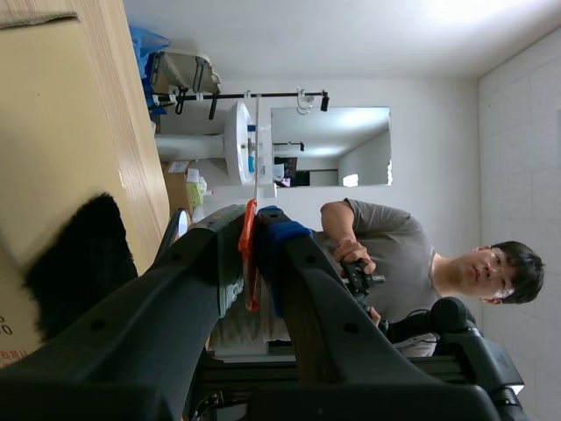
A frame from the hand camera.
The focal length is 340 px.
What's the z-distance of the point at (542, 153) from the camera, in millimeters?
The point at (542, 153) has a depth from the camera of 1871 mm.
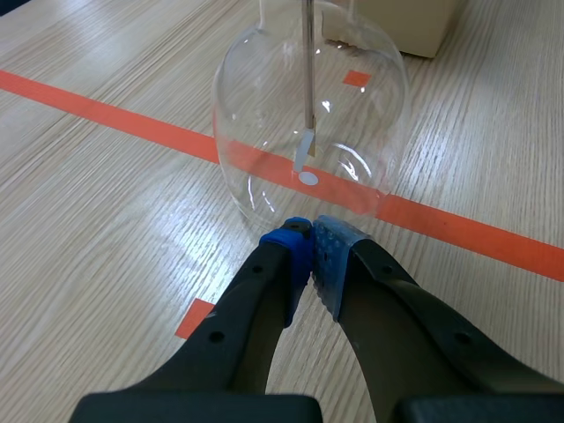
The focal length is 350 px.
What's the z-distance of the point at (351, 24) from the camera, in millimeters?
The point at (351, 24) has a depth from the camera of 284 mm.
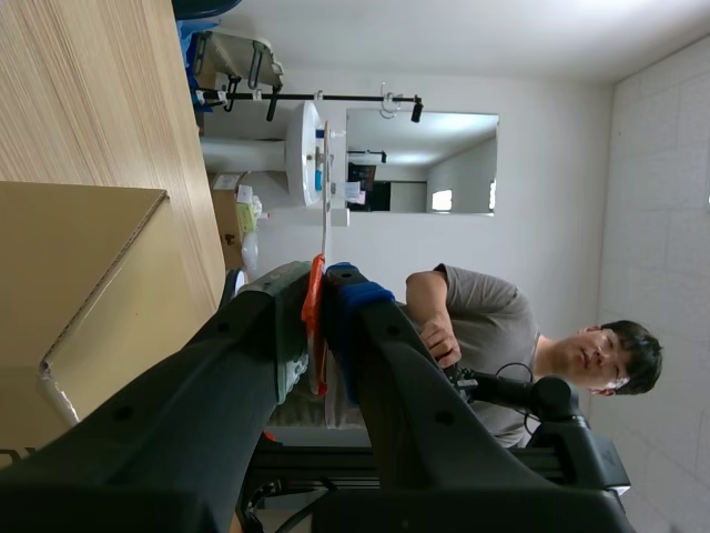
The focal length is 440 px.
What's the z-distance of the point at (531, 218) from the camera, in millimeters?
The point at (531, 218) has a depth from the camera of 2437 mm.
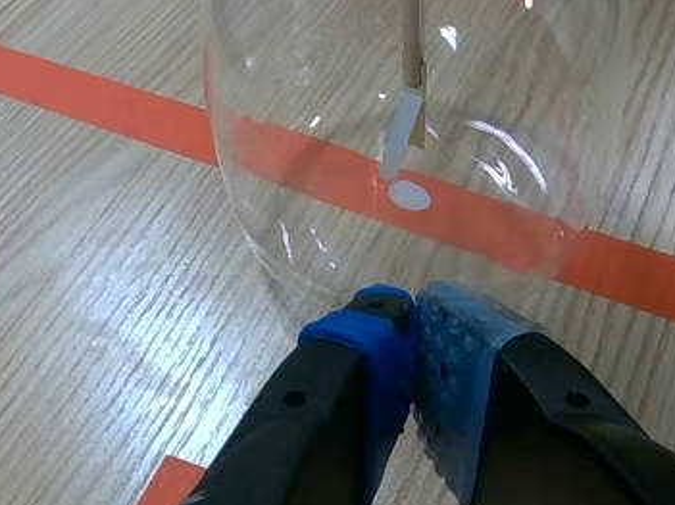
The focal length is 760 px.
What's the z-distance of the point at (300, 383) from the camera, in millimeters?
The point at (300, 383) has a depth from the camera of 111 mm.
